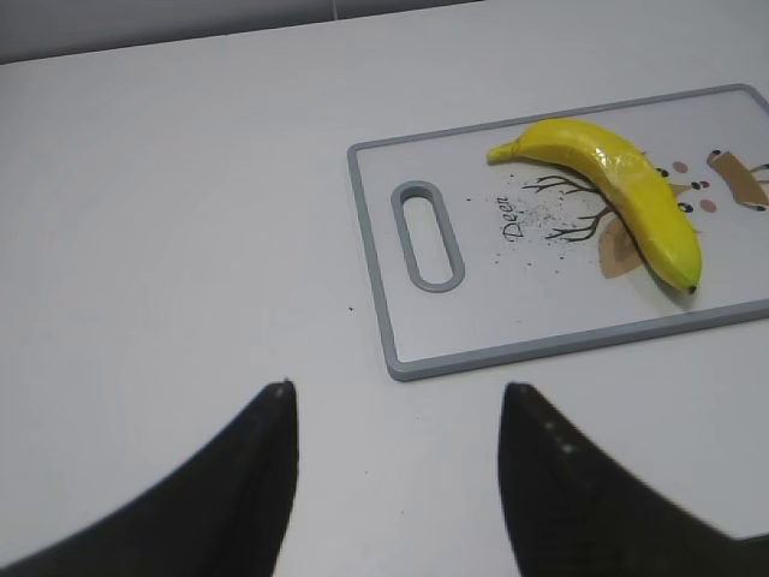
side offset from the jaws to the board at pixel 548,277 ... 0.108 m right
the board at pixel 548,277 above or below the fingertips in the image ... above
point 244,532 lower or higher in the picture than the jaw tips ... lower
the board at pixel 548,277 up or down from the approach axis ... down
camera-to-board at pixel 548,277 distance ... 0.412 m
